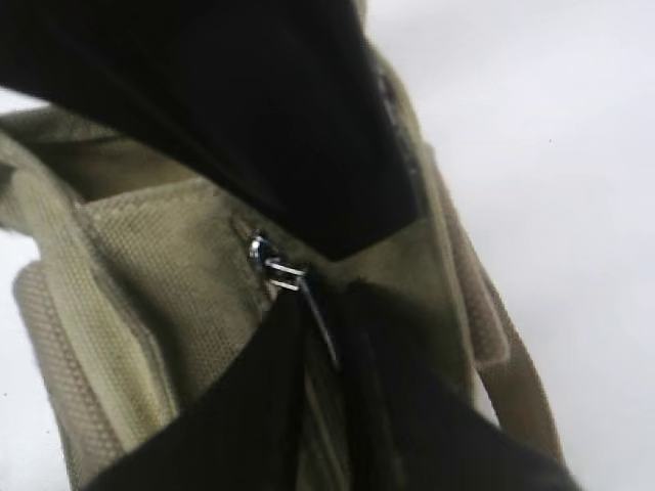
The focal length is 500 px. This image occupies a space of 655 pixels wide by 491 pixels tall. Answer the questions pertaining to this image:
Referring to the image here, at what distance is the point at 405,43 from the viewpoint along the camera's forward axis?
1.036 feet

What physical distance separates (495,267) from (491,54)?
13.3cm

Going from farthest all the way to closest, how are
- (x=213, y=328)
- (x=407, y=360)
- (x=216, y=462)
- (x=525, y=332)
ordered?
(x=525, y=332)
(x=213, y=328)
(x=407, y=360)
(x=216, y=462)

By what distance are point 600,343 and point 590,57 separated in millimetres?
177

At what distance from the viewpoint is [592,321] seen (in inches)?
11.80

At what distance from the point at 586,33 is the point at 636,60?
0.120 ft

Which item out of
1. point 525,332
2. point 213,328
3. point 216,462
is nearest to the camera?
point 216,462

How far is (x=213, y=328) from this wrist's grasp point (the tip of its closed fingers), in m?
0.03

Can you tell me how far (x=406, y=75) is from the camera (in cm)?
31.3

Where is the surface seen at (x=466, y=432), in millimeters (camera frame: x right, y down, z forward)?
(18, 28, 69)

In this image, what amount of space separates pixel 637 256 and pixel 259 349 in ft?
0.95

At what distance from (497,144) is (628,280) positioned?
0.372 feet

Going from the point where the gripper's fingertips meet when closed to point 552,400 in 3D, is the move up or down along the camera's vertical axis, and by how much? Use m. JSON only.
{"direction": "down", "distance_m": 0.075}

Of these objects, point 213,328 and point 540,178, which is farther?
point 540,178

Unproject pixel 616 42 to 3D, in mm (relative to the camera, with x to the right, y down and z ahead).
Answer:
(184, -118, 324)

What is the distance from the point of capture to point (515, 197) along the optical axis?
0.30m

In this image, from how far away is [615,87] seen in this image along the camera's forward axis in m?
0.32

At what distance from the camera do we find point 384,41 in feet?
1.04

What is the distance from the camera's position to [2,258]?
11.35 inches

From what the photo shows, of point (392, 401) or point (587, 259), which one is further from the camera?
point (587, 259)

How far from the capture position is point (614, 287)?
0.30 m

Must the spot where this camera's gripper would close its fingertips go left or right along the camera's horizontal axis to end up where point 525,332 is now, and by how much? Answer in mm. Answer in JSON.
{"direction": "right", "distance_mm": 114}

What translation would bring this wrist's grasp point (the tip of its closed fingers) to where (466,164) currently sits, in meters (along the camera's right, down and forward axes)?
(0.084, -0.064, 0.184)

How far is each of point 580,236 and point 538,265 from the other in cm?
3.2

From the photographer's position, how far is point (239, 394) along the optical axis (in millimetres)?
82

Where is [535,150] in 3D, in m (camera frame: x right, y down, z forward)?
(0.126, -0.046, 0.308)

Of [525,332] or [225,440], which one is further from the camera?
[525,332]
